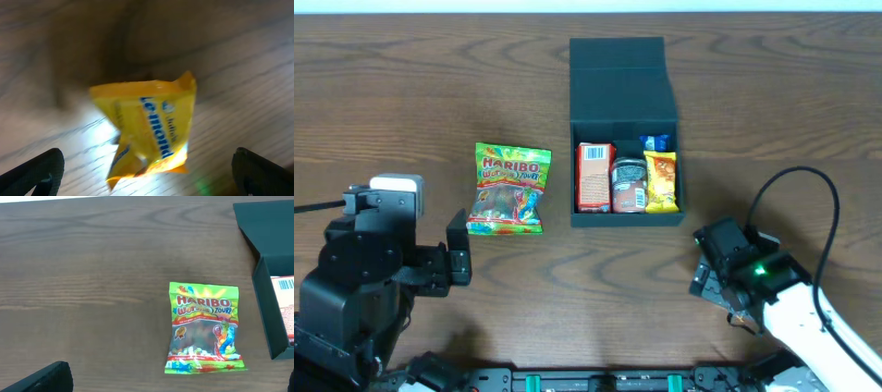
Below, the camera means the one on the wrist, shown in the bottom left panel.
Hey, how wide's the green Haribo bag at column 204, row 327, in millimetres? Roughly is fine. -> 122 mm.
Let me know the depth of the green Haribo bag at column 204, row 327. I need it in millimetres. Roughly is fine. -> 434 mm.
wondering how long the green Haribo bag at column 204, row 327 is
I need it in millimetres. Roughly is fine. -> 173 mm.
